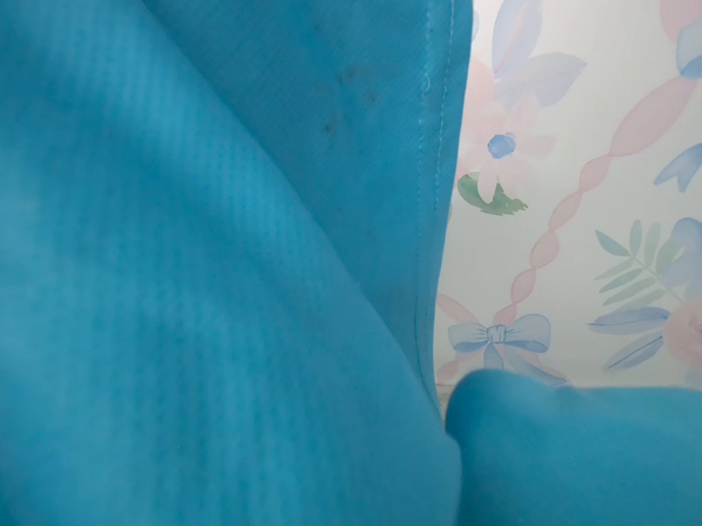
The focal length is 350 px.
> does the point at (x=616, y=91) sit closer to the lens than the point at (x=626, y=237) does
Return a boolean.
True
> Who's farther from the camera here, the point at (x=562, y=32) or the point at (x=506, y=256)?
point at (x=506, y=256)
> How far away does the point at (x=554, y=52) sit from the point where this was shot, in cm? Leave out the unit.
33.8
